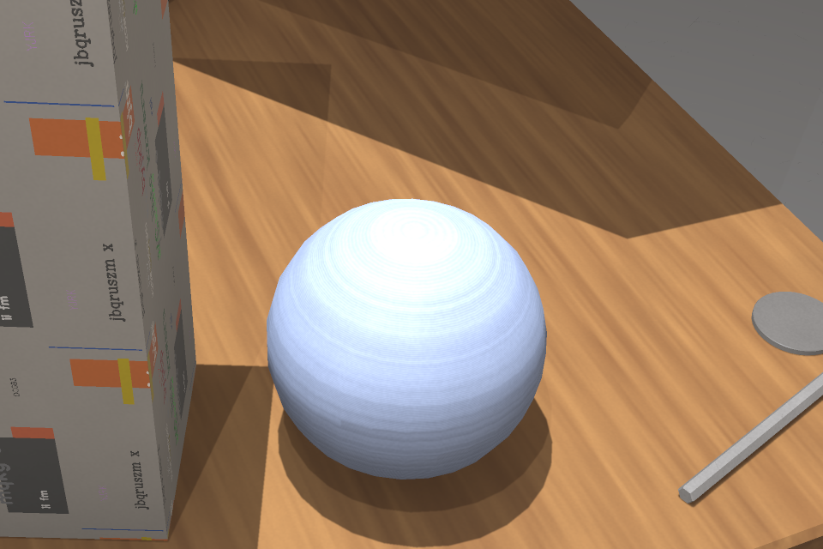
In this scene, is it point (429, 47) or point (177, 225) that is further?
point (429, 47)

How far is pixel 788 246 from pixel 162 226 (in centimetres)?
20.9

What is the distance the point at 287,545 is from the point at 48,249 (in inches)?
3.87

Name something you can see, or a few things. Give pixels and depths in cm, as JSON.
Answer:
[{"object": "ball", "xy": [406, 339], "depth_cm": 26.9}]

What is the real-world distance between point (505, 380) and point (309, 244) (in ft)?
0.180

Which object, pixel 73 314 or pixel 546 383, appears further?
pixel 546 383

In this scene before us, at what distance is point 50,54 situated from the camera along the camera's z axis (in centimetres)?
20.9

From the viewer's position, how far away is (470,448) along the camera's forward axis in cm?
28.4

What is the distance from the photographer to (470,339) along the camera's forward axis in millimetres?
272

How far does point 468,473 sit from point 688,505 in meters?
0.055

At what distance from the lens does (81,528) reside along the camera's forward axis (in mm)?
291

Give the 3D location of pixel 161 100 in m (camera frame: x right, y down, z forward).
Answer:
(-0.052, -0.036, 0.263)

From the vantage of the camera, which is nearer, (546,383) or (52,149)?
(52,149)

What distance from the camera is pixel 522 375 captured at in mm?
283

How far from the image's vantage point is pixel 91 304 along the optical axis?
245 mm

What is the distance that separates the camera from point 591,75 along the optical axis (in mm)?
461

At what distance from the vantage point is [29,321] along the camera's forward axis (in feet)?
0.814

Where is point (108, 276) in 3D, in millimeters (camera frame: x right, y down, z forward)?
(-58, 0, 241)
